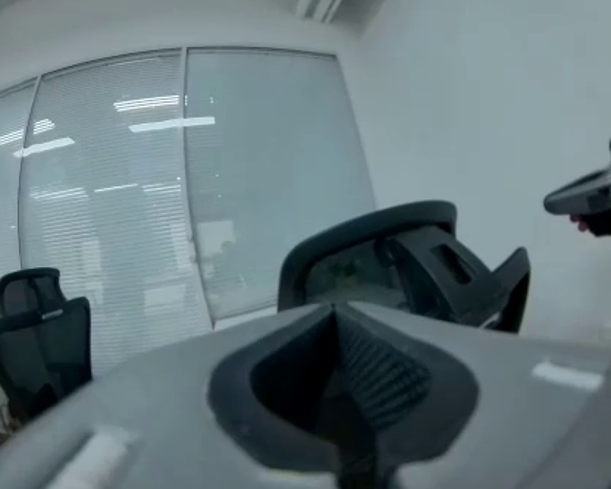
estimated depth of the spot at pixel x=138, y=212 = 0.982 m
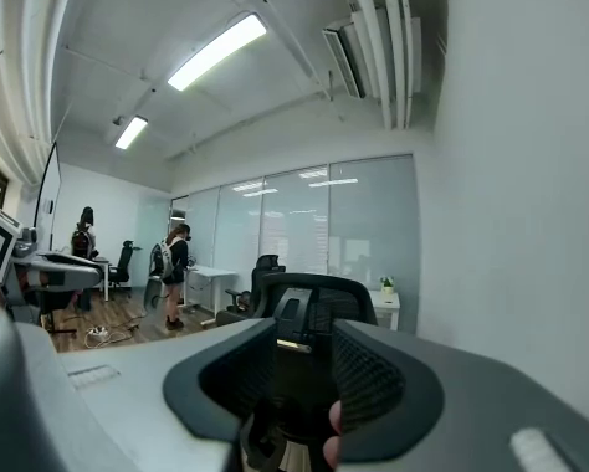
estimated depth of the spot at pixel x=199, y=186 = 3.862 m
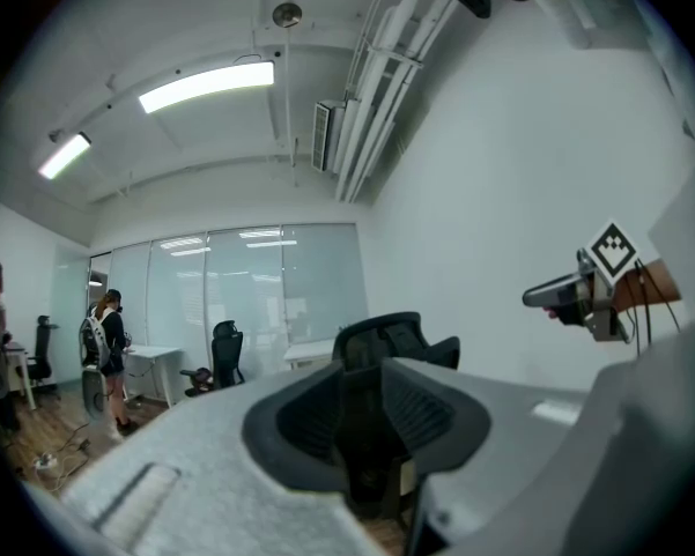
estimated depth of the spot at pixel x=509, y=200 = 0.671 m
